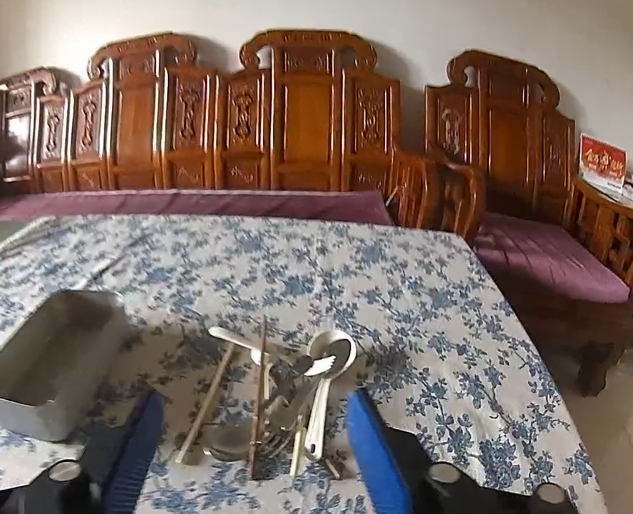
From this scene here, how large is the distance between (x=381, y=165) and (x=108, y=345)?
1.223 metres

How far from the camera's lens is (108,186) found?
1458 millimetres

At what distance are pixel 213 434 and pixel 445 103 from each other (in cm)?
141.9

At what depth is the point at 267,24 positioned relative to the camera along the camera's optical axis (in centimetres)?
132.4

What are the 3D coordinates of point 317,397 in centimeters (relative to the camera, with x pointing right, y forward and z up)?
(0.3, 36.1, -13.7)

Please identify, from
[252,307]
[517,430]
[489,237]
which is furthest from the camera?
[489,237]

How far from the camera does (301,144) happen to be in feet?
4.622

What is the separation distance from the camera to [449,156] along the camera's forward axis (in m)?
1.384

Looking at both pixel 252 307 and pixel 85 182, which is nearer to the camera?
pixel 252 307

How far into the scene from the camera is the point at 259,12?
51.32 inches

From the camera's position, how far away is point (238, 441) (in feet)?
1.048

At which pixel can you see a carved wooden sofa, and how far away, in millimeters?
[288,128], 1398 millimeters

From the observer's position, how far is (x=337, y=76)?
1.345m

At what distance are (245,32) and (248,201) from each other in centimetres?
71.7

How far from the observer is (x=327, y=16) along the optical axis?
1.304 meters

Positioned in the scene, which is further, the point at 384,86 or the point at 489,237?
the point at 384,86

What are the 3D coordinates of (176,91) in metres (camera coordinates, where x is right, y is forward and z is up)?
(-0.531, 1.375, 0.681)

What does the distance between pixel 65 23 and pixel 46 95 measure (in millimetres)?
372
